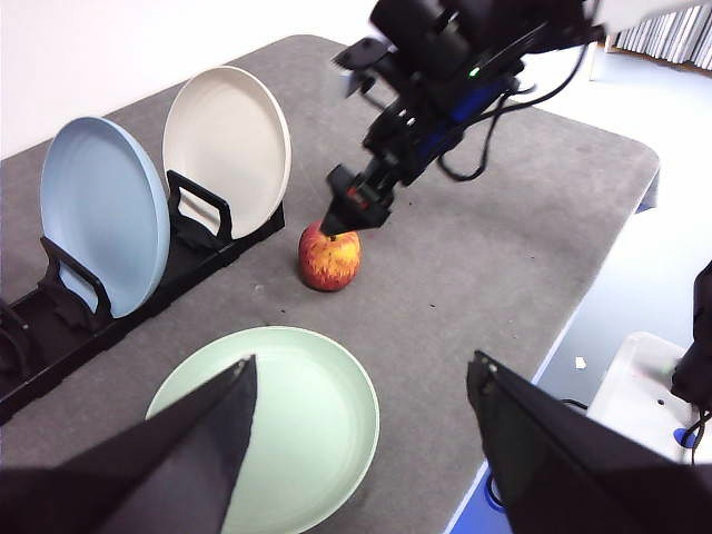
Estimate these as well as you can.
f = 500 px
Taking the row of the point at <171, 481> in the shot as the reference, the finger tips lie above it.
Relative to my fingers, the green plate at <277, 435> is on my left.
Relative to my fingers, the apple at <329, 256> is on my left.
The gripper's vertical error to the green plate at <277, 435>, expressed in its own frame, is 22.0cm down.
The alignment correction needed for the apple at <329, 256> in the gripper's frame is 3.6cm left and 10.3cm down.
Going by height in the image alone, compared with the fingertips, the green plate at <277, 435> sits lower.
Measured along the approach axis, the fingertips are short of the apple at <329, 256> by 38.8cm.
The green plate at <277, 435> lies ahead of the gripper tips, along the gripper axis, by 24.8cm.
